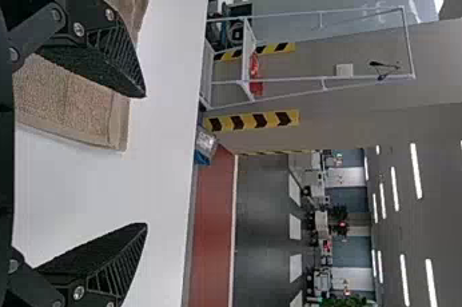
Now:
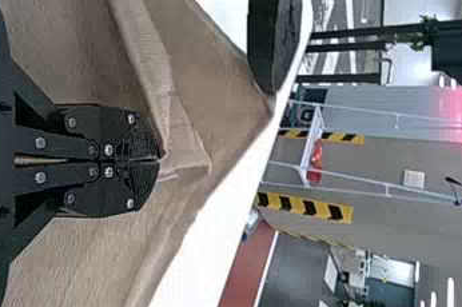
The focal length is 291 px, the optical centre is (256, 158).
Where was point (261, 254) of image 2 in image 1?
[226, 178]
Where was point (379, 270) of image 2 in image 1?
[335, 178]
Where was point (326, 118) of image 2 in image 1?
[256, 32]
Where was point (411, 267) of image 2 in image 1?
[361, 169]
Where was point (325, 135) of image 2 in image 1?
[259, 49]
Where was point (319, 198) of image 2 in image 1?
[267, 109]
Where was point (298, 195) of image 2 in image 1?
[247, 111]
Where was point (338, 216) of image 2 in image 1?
[287, 121]
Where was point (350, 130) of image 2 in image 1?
[281, 40]
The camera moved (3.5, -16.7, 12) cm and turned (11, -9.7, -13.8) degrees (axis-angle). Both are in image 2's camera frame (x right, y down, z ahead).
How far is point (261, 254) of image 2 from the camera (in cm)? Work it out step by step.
Match in image 1: (226, 178)
Lens distortion: small
Without the rotation = (226, 178) rotated by (-11, 9.7, 13.8) degrees = (264, 233)
Parallax in y = 233 - 254 = -21 px
Pixels from centre = 233 - 158 = 75 px
Depth = (focal length * move down - pixels from centre * move ahead) / parallax = (291 * (-16.7) - 75 * 12) / (-21) = (-4859.7 - 900) / (-21) = -5759.7 / (-21) = 274.3 cm
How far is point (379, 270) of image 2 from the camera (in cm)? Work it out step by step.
Match in image 1: (335, 178)
Lens distortion: small
Without the rotation = (335, 178) rotated by (-11, 9.7, 13.8) degrees = (380, 265)
Parallax in y = 265 - 270 = -5 px, too small to triangulate
Depth ≈ 1248.5 cm
